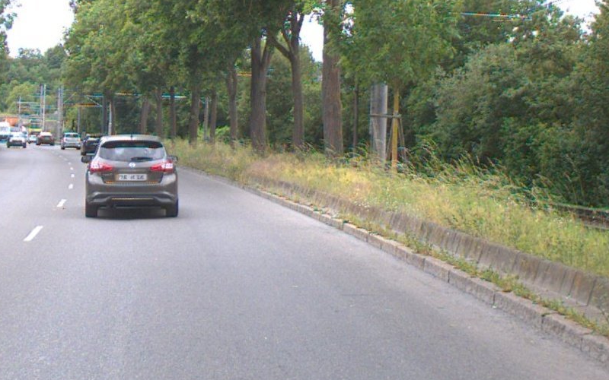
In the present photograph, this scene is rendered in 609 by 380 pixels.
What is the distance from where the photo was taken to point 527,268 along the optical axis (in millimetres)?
12355

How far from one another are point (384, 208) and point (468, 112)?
144 feet

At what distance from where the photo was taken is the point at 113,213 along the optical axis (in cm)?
2412

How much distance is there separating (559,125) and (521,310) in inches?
1663

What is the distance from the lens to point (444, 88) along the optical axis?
6520 centimetres

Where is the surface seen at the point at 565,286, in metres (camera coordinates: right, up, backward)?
(2.31, -0.82, -11.19)

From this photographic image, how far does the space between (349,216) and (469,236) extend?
5902mm

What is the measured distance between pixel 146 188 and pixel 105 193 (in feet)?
2.43

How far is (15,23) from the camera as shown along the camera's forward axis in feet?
226

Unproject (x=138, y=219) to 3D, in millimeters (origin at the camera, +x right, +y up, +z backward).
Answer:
(-3112, -519, -22875)

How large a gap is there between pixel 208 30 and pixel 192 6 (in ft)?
4.39

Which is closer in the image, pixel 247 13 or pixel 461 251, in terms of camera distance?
pixel 461 251

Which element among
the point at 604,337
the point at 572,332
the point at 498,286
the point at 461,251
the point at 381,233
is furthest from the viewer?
the point at 381,233

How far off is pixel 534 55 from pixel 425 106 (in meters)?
11.9

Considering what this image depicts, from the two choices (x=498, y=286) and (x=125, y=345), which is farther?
(x=498, y=286)

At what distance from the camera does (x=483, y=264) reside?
1335 cm

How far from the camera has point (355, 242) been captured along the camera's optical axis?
17.9 meters

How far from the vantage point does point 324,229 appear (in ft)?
66.4

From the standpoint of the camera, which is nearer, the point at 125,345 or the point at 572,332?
the point at 125,345

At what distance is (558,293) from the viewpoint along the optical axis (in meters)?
11.0

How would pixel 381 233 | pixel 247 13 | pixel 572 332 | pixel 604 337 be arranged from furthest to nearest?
pixel 247 13 → pixel 381 233 → pixel 572 332 → pixel 604 337

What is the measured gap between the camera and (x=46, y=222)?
2156 centimetres

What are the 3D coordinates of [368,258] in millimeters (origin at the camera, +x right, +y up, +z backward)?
(787, -815, -15547)
